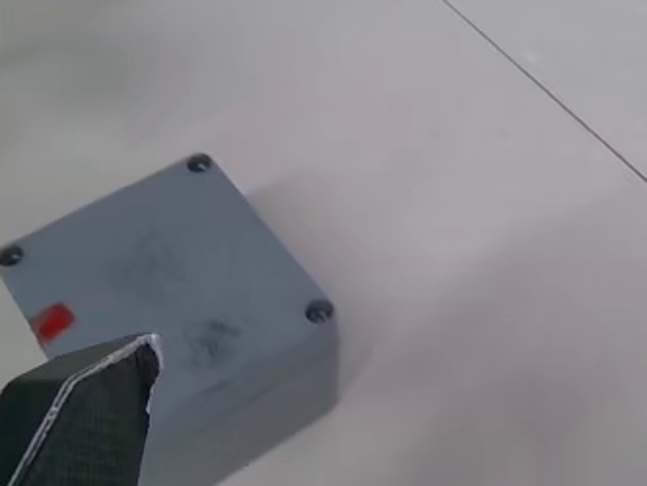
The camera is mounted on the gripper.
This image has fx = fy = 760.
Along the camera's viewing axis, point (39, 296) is 0.20 m out.
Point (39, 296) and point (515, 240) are 0.17 m apart.
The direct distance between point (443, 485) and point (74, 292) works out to 0.12 m.
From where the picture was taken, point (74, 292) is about 0.21 m away.
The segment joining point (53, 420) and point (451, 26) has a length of 0.33 m.
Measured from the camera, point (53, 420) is 0.07 m away.
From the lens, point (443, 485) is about 0.23 m away.
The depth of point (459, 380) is 0.25 m.
